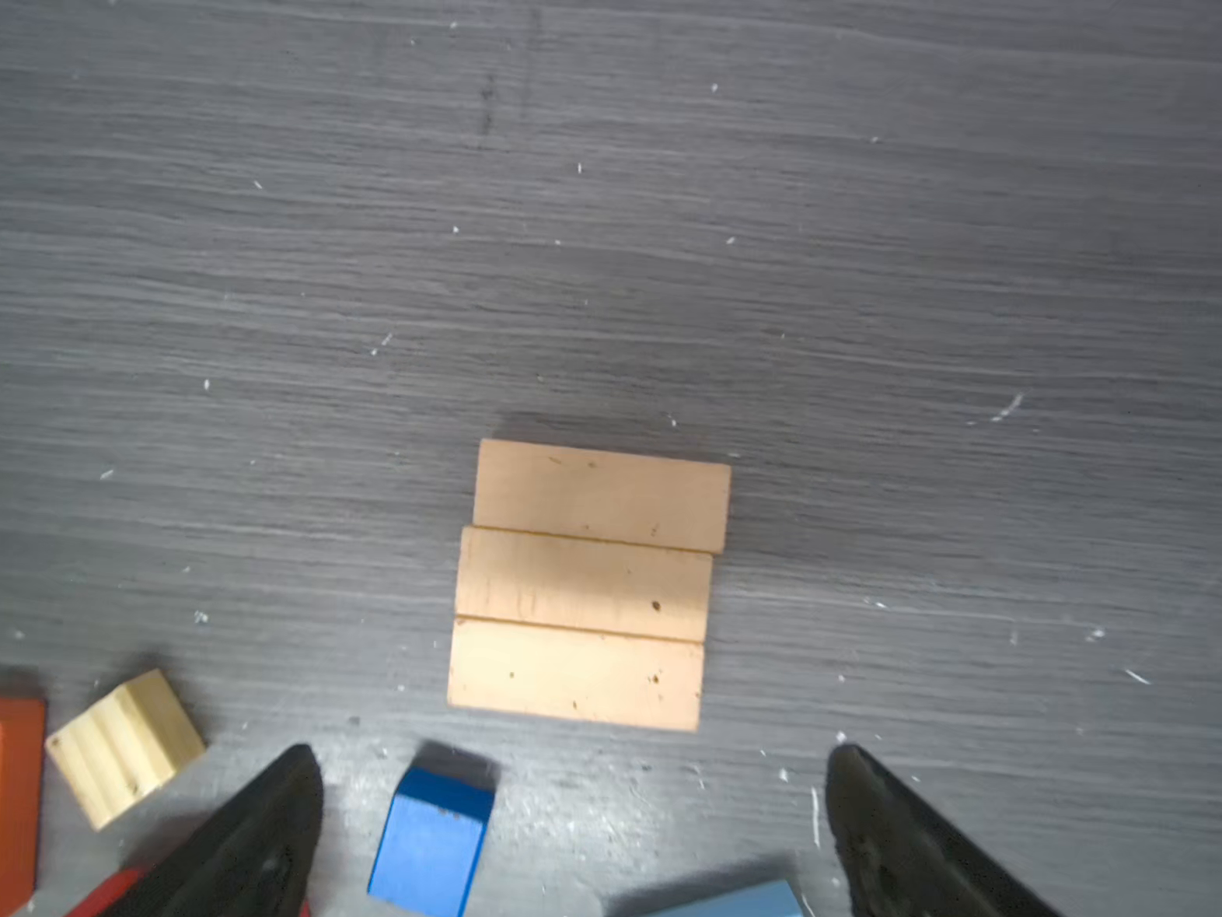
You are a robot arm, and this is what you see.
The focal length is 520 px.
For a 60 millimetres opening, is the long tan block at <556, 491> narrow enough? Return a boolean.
true
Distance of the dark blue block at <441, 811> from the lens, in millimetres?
around 154 millimetres
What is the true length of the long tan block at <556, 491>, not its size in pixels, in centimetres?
around 7 centimetres
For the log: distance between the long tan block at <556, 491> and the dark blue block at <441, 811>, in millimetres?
around 94 millimetres
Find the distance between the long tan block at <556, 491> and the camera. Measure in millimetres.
around 154 millimetres
